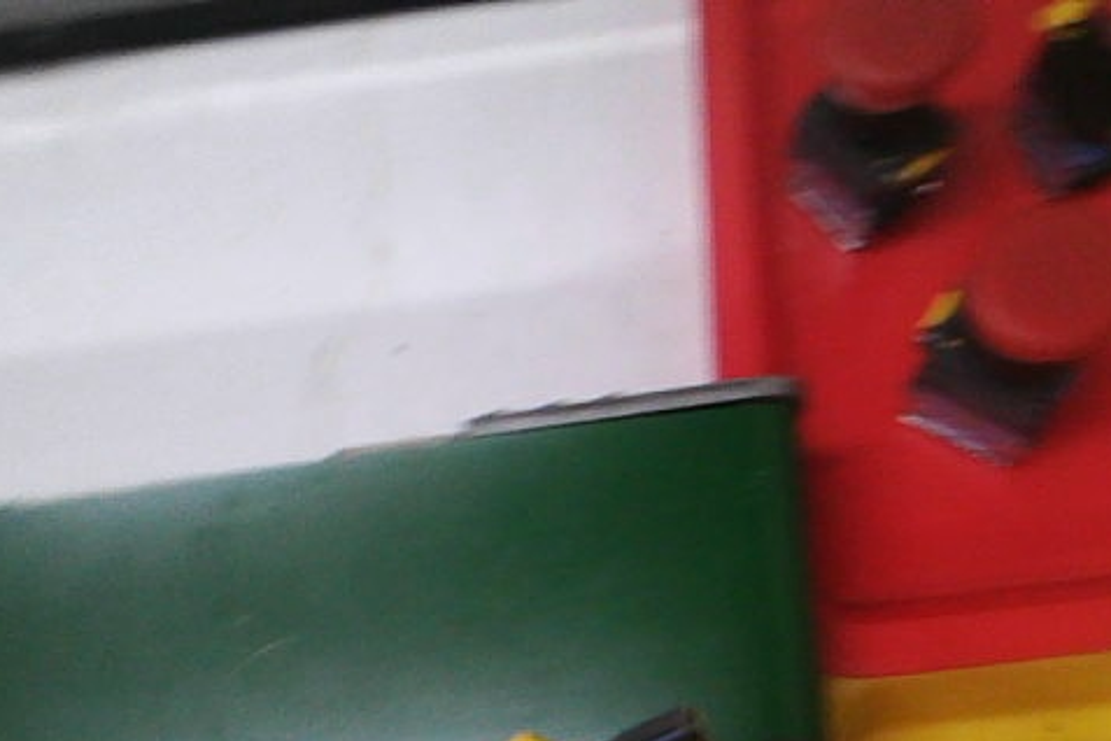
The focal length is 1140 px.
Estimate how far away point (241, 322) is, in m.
0.364
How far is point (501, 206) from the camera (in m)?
0.364
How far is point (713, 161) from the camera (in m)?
0.327
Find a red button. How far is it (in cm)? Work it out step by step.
Location: (1053, 278)
Edge pixels: (1011, 357), (1092, 207)
Size in pixels = √((1092 − 1011)² + (357 − 207)²) = 170 px
Physical size ≈ 3.9 cm
Depth = focal length × physical size / size in pixels = 1140 × 3.9 / 170 = 26.2 cm
